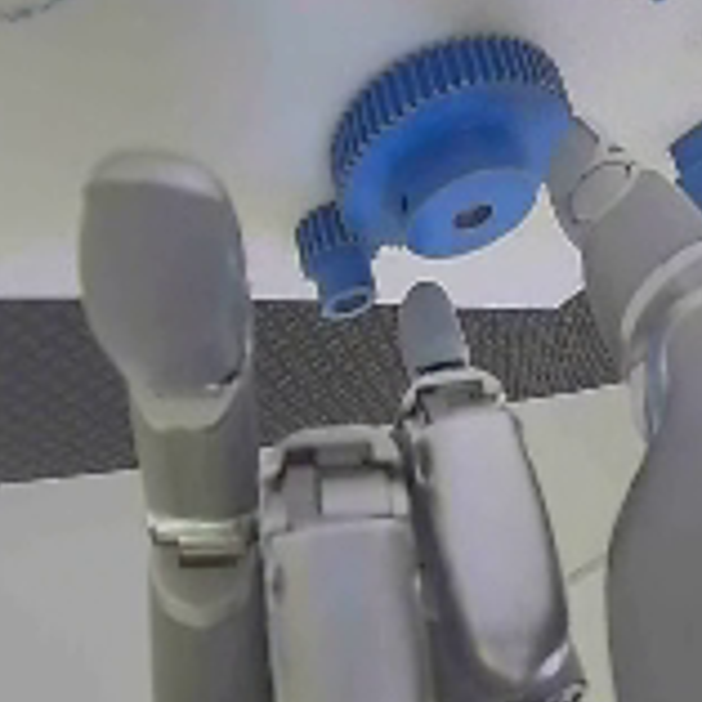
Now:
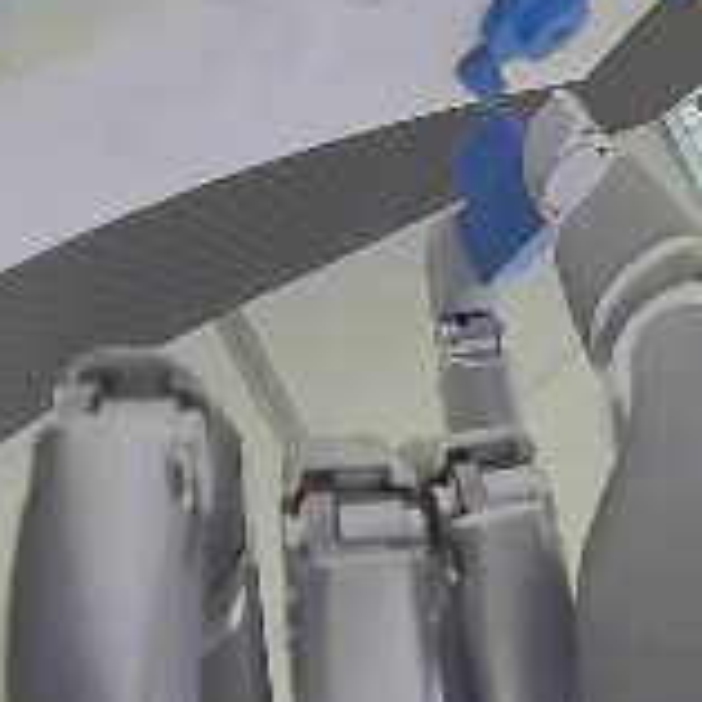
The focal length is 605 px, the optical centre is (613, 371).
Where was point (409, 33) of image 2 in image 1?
[156, 129]
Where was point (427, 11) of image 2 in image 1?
[185, 88]
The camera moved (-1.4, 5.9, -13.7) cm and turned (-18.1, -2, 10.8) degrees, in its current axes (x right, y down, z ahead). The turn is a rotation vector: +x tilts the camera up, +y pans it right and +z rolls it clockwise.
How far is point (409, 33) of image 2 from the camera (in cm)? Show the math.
Match in image 1: (156, 129)
Lens distortion: too large to triangulate
Depth by eye ≈ 22.3 cm
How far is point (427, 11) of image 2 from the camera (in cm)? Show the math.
Match in image 1: (185, 88)
Lens distortion: too large to triangulate
Depth by eye ≈ 21.8 cm
